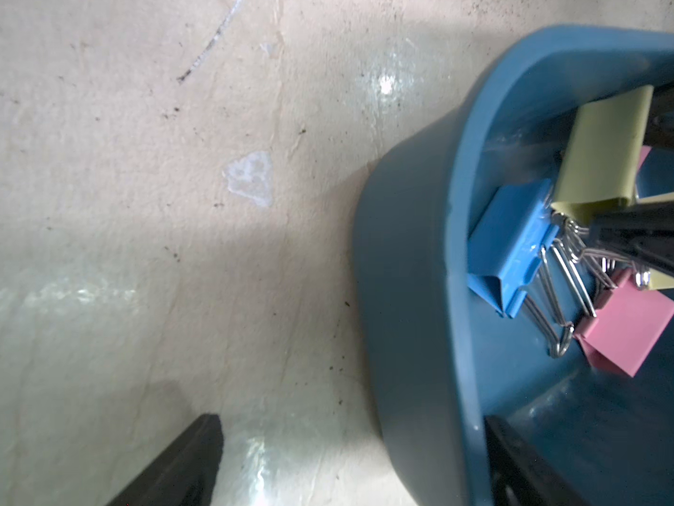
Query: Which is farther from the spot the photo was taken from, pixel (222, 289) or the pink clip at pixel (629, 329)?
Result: the pink clip at pixel (629, 329)
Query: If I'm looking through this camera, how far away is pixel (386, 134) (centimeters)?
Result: 12.3 centimeters
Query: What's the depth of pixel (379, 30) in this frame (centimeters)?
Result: 12.1 centimeters
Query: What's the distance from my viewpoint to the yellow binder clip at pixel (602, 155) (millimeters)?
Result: 110 millimeters
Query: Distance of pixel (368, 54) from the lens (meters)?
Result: 0.120 meters
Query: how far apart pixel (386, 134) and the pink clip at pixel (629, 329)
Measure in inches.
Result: 6.4 inches
